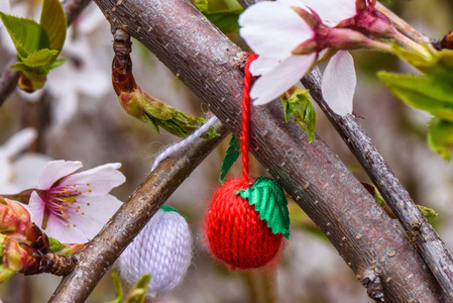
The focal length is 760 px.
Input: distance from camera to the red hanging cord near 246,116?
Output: 21 cm
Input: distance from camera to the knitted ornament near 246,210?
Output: 23 cm
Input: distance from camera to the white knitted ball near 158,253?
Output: 24 cm
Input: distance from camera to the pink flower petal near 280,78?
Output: 18 cm
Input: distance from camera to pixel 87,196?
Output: 26 cm
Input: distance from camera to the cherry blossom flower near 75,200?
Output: 26 cm
